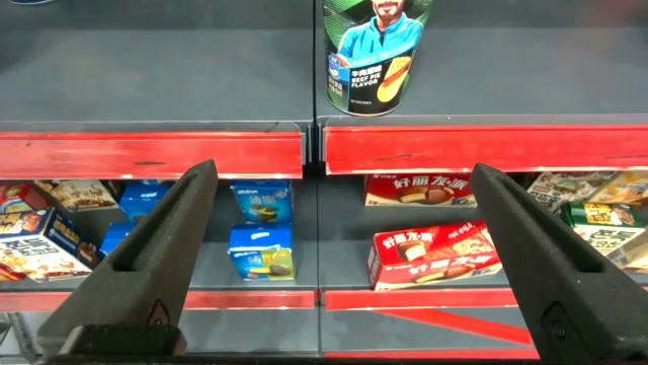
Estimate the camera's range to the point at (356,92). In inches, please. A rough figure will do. Approx. 10in
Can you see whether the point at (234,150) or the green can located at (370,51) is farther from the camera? The point at (234,150)
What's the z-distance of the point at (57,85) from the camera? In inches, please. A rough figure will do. Approx. 11in
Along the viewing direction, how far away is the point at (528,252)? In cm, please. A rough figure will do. Approx. 9cm
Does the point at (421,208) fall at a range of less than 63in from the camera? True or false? True
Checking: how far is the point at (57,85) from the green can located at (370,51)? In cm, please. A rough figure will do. Approx. 27cm
